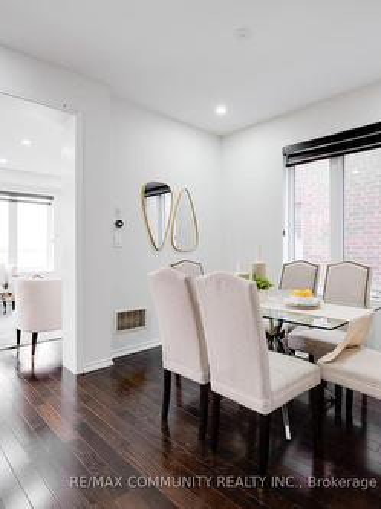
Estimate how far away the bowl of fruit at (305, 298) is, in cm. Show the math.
Edge pixels: (284, 301), (321, 302)
Physical size: about 28.4 cm
Apparent size = sqrt((321 - 284)^2 + (302 - 301)^2) = 37 px
Focal length: about 330 px
Depth = focal length * physical size / apparent size = 330 * 28.4 / 37 = 253.3 cm
